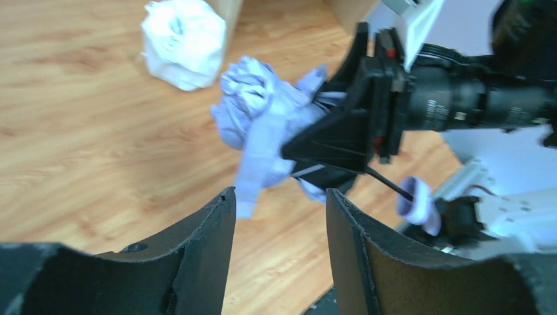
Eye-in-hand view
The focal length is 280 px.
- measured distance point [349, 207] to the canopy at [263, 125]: 13.5 centimeters
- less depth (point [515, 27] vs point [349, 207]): point [349, 207]
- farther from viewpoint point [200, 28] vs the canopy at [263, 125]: point [200, 28]
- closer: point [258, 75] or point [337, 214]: point [337, 214]
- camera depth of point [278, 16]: 68.6 centimeters
